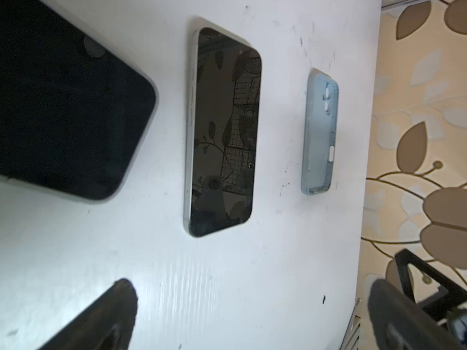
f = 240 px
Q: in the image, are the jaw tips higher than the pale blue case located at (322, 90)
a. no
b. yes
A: a
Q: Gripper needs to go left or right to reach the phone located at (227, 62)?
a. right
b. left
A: b
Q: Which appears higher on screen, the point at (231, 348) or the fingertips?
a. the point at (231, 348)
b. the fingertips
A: b
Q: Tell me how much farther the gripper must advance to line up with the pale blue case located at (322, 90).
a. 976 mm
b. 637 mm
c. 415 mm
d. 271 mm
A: d
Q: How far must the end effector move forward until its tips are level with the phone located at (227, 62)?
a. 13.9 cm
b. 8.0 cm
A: a
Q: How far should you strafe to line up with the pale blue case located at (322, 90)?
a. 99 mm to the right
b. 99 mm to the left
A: a
